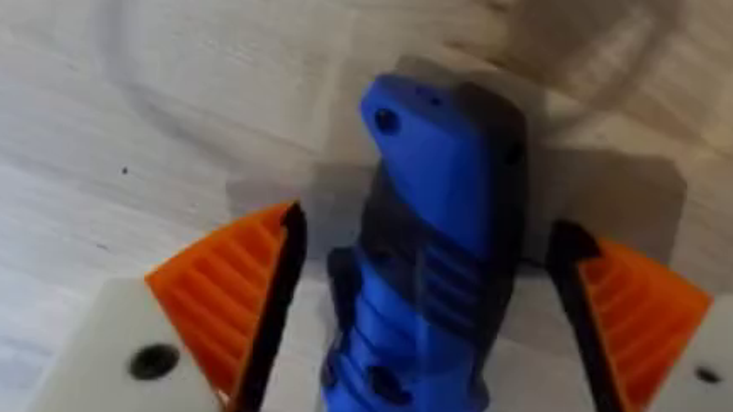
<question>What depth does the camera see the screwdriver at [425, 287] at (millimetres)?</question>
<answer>~170 millimetres</answer>
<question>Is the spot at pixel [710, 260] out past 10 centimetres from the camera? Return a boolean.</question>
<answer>true</answer>
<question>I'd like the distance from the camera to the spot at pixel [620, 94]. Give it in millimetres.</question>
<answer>~169 millimetres</answer>
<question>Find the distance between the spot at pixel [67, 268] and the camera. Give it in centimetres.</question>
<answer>~24 centimetres</answer>
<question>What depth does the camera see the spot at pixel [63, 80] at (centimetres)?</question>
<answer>~20 centimetres</answer>
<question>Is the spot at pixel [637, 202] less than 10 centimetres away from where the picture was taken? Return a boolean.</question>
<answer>false</answer>
